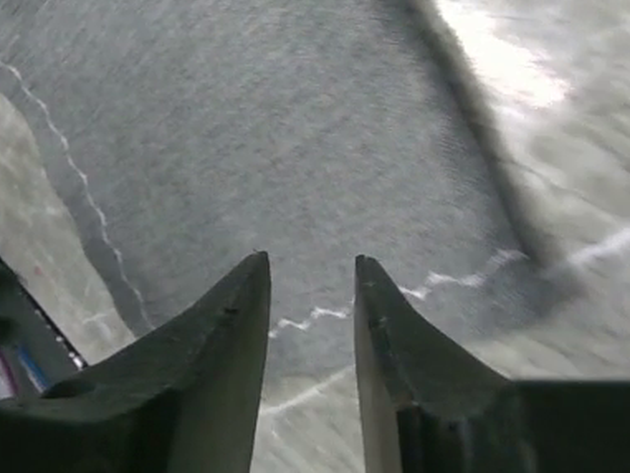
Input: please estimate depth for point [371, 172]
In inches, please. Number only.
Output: 9
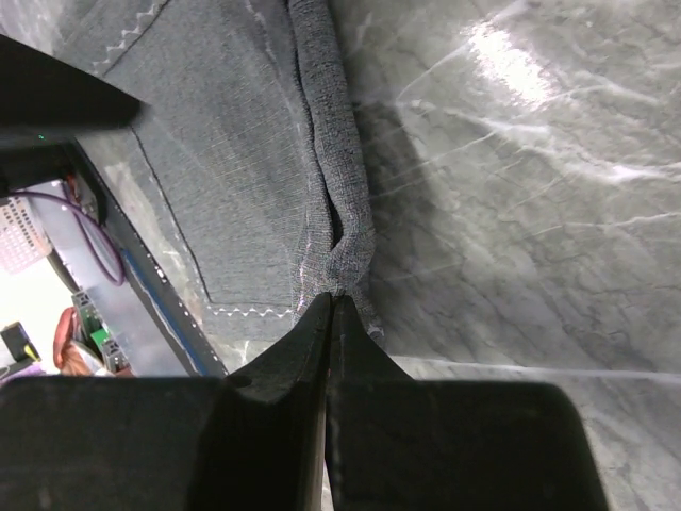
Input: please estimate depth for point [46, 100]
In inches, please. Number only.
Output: 5
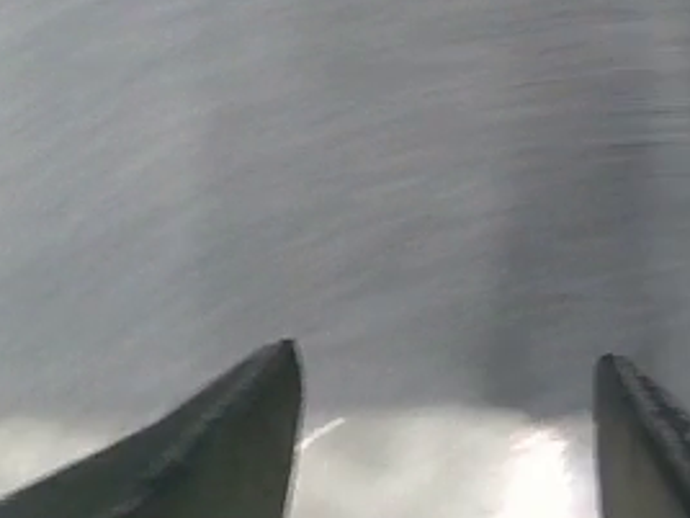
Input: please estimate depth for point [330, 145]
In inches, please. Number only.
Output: 10
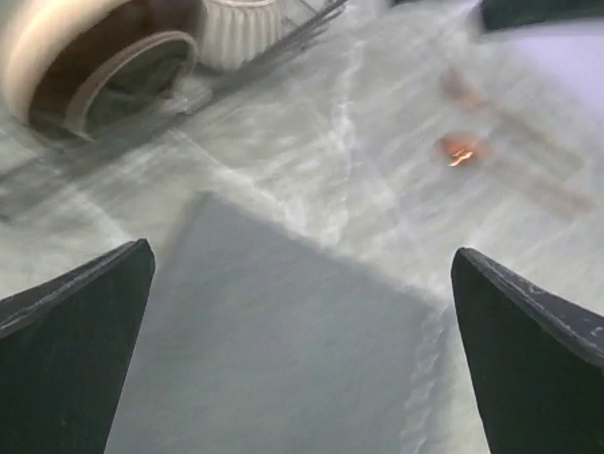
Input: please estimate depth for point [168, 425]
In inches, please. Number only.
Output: 14
